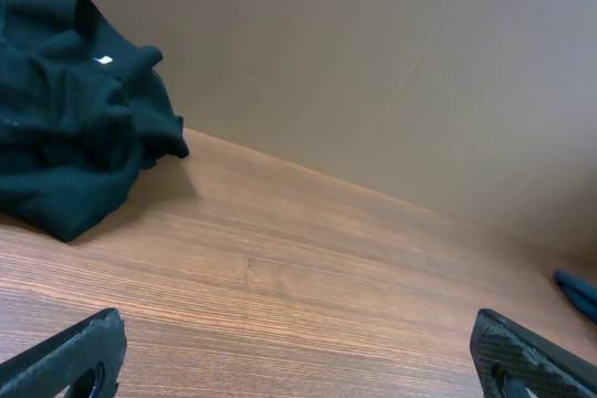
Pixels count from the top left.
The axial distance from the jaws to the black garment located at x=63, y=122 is 9 inches.
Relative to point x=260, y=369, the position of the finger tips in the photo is higher.
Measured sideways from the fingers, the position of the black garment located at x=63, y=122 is 8 inches left.
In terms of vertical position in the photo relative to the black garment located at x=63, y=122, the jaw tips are further down.
